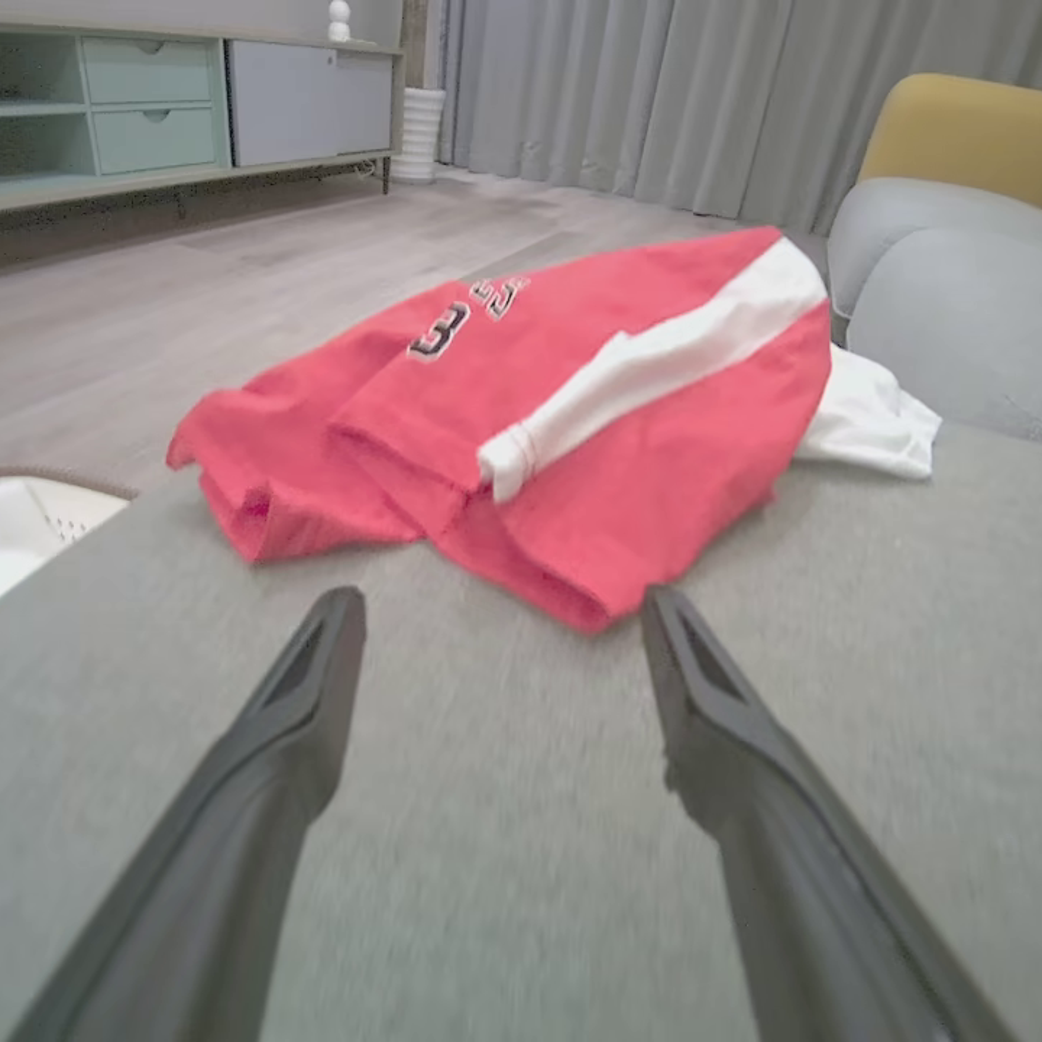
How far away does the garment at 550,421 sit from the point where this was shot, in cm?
about 23.6 cm

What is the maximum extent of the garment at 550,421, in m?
about 0.240 m

